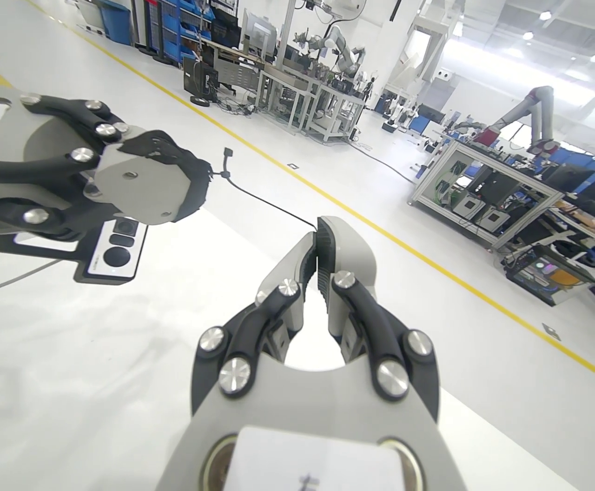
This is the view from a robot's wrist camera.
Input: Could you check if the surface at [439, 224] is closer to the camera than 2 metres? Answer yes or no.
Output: No
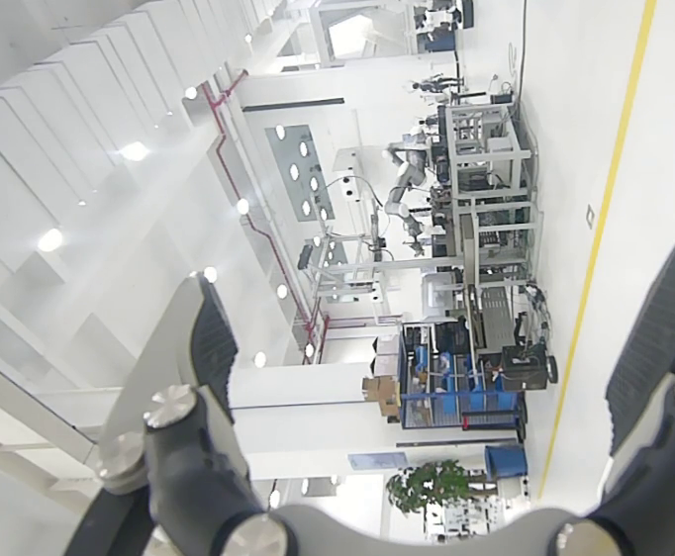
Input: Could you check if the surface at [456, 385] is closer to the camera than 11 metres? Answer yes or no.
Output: Yes
